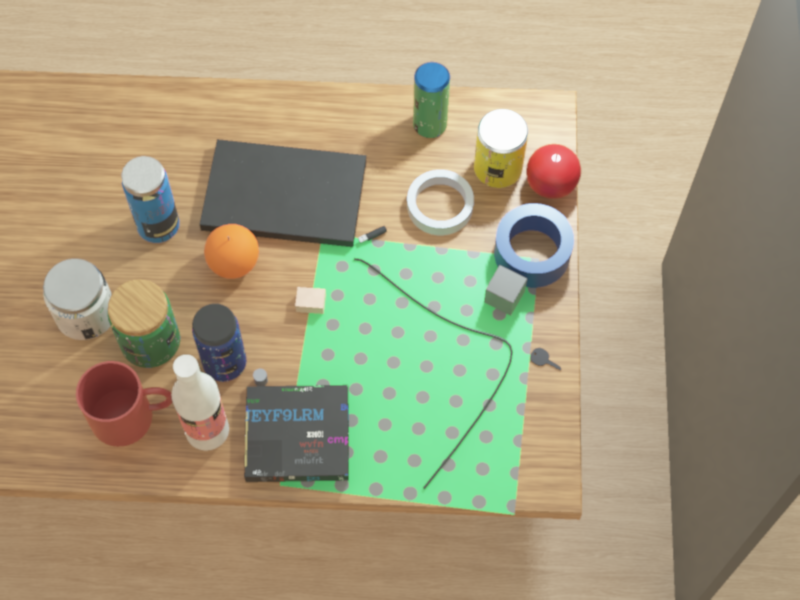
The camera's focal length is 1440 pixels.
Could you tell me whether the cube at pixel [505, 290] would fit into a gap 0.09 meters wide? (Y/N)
Y
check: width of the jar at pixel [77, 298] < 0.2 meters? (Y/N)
Y
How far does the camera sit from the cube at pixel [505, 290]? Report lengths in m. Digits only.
2.04
